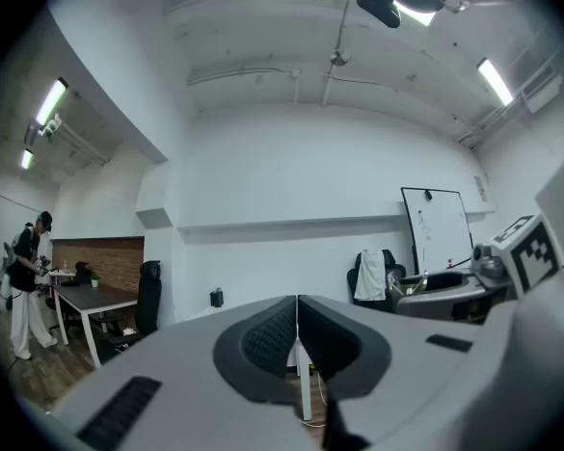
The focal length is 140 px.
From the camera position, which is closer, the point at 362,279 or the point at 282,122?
the point at 362,279

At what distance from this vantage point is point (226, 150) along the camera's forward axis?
1420mm

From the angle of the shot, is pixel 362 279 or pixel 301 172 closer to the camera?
pixel 362 279

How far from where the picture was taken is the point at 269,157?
4.536 ft

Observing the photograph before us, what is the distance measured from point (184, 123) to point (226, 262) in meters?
1.658

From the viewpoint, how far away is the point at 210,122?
1.536 metres

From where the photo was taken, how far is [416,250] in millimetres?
1010

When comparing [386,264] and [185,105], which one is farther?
[185,105]

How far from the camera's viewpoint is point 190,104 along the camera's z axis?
1.371 m

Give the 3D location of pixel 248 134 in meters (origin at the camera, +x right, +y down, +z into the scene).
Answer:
(-0.393, -1.022, 1.462)

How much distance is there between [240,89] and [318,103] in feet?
3.328

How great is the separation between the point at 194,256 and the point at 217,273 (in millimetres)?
302

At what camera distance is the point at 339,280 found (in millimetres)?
1274

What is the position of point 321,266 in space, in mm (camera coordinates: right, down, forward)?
(368, 389, 1311)

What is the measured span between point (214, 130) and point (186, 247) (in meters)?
1.381

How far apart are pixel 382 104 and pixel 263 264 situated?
99.82 inches

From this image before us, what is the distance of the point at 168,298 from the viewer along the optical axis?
42.13 inches

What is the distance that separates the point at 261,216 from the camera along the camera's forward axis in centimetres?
125.4

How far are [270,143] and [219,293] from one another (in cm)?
157.4

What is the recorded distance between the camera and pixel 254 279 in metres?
1.294

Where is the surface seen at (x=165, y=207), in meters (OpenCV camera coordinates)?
(-1.052, -0.152, 1.127)
